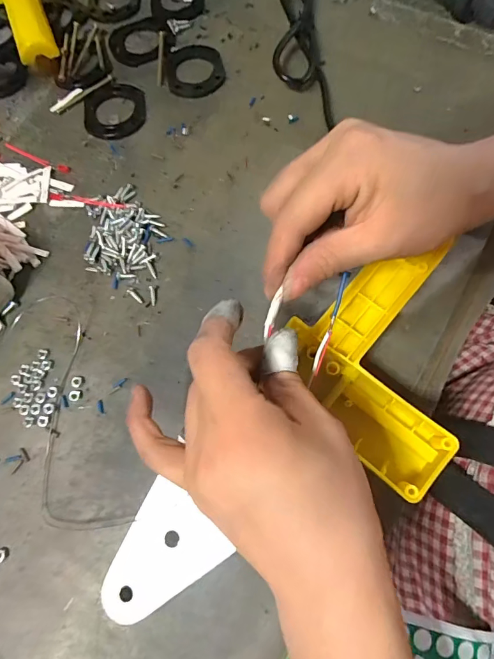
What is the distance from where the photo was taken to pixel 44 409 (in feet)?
0.869

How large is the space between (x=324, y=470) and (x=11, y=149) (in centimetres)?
35.6

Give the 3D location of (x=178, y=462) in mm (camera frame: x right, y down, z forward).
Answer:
(-32, 61, 189)

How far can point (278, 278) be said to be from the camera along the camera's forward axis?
0.636ft

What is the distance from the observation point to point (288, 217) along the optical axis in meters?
0.178

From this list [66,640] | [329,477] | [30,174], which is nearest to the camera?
[329,477]

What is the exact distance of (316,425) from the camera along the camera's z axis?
0.557ft

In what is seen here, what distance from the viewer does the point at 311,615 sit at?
151 mm

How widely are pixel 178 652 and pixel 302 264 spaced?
21.7 cm

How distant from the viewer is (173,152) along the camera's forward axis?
33.3cm

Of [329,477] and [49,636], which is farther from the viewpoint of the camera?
[49,636]

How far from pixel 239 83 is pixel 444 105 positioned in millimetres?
176

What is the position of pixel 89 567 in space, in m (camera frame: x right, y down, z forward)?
(-0.089, 0.135, 0.233)

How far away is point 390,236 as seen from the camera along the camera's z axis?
0.181 m

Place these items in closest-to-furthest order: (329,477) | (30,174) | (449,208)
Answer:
(329,477) → (449,208) → (30,174)

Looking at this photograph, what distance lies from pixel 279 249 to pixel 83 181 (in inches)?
8.59

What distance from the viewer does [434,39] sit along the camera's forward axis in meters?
0.356

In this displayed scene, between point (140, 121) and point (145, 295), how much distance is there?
16.4 cm

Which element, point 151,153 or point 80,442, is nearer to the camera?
point 80,442

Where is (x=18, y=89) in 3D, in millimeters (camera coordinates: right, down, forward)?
(-203, -214, 365)

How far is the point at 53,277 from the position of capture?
0.981 feet

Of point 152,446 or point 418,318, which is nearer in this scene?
point 152,446

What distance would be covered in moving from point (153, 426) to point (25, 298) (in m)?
0.164
